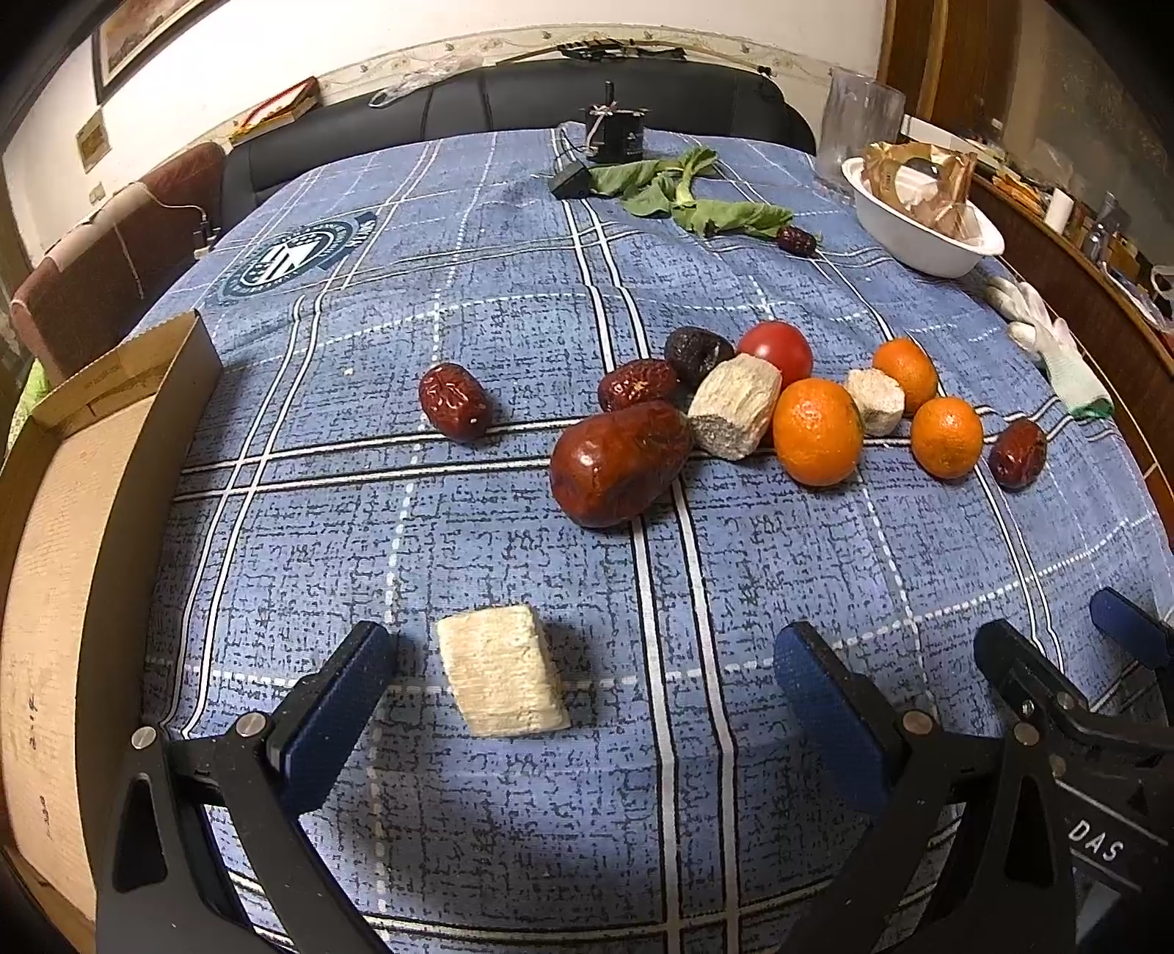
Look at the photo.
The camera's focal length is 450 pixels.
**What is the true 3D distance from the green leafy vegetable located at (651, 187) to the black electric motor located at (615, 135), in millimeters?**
126 mm

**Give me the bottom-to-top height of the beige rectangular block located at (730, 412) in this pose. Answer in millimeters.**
24 mm

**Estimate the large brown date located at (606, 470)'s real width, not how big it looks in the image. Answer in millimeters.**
29 mm

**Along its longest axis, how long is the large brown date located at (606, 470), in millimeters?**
44 mm

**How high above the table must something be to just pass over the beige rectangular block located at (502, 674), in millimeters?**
27 mm

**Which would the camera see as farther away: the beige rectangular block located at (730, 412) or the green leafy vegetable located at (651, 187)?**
The green leafy vegetable

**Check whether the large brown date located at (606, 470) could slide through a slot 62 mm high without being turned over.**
Yes

